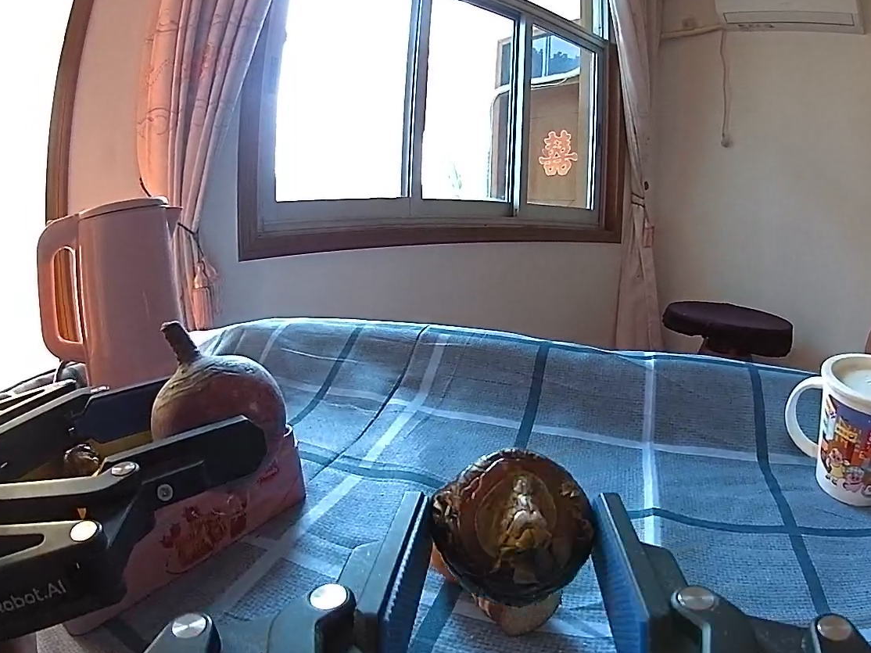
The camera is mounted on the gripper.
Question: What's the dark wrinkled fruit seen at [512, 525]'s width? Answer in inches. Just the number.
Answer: 1.5

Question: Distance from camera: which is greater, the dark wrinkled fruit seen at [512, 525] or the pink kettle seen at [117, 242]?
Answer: pink kettle

